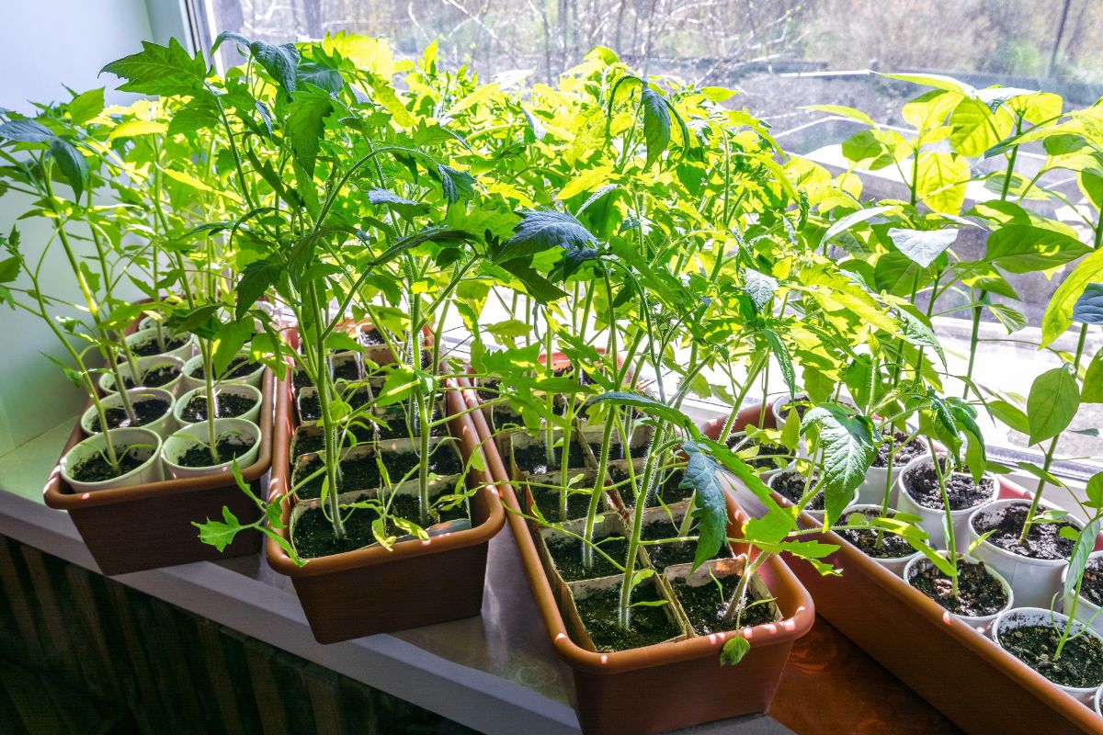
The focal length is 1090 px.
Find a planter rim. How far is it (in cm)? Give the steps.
Location: (643, 652)
Opposite edges: (514, 537), (792, 639)
Size in pixels = √((792 - 514)² + (639 - 537)²) = 296 px
Actual size ≈ 20.6 cm
Distance from the camera = focal length × actual size / size in pixels = 1090 × 20.6 / 296 = 75.9 cm
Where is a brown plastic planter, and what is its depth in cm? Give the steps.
Location: (392, 571)
Opposite edges: (267, 545), (485, 567)
Size in pixels = √((485 - 267)² + (567 - 545)²) = 219 px
Actual size ≈ 17.4 cm
Distance from the camera = focal length × actual size / size in pixels = 1090 × 17.4 / 219 = 86.6 cm
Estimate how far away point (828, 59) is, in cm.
100.9
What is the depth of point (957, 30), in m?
0.940
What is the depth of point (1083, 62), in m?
0.894
